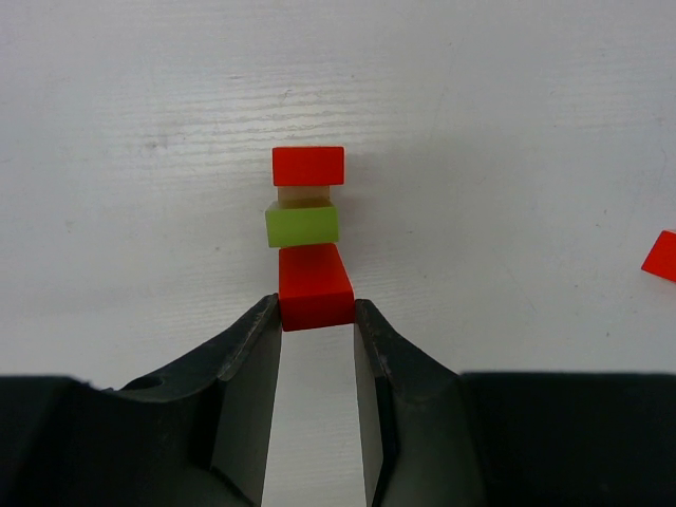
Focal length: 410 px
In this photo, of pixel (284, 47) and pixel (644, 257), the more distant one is pixel (644, 257).
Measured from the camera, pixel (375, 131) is 209 millimeters away.
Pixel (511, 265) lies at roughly 229 millimeters from the camera.
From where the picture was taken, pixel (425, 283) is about 229 millimeters away.
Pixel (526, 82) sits 207 millimeters from the camera.
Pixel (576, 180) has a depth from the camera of 220 millimeters.
